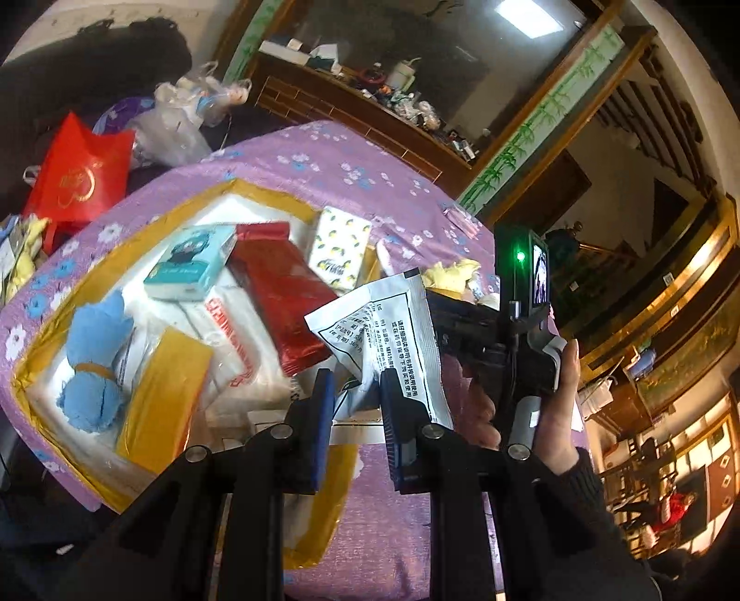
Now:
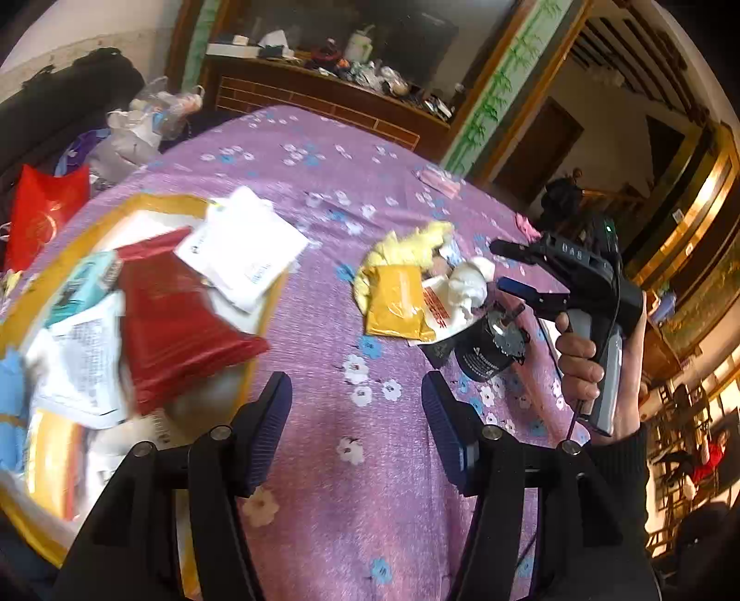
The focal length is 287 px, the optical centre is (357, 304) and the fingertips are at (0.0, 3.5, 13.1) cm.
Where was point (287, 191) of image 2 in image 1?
[355, 209]
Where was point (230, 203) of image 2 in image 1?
[338, 214]
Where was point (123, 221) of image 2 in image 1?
[217, 200]
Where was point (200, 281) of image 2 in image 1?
[314, 273]
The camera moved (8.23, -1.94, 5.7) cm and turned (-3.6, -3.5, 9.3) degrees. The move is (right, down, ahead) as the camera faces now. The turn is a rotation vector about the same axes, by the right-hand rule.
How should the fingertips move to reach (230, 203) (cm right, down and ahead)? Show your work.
In image 1: (338, 214)
Lens distortion: too large to triangulate
Depth by eye ≈ 19.7 cm
Right of the camera ≈ -9.9 cm
Down from the camera ≈ -7.8 cm
From the fingertips = (right, down, depth) − fingertips = (-9.9, -7.8, 19.7) − (0.0, 3.5, 13.1) = (-9.9, -11.3, 6.6) cm
Between the fingers? no
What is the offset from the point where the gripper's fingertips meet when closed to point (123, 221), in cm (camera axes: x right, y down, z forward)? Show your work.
In image 1: (217, 200)
Lens distortion: too large to triangulate
Depth by eye ≈ 20.0 cm
Right of the camera ≈ -22.8 cm
Down from the camera ≈ -8.1 cm
From the fingertips = (right, down, depth) − fingertips = (-22.8, -8.1, 20.0) − (0.0, 3.5, 13.1) = (-22.8, -11.6, 6.9) cm
Between the fingers? no
